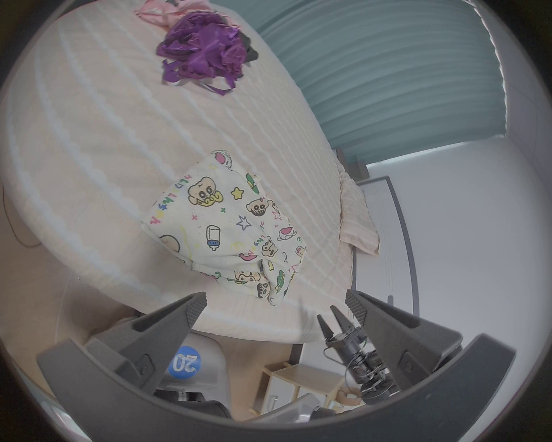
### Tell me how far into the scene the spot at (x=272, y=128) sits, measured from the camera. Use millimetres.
448 mm

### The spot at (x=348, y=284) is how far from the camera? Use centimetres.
85.4 cm

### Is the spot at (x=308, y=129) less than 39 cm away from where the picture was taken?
no

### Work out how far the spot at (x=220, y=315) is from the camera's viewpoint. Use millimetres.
215 mm

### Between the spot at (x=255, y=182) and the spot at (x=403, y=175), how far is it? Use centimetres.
167.6 cm

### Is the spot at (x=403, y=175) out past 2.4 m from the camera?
no

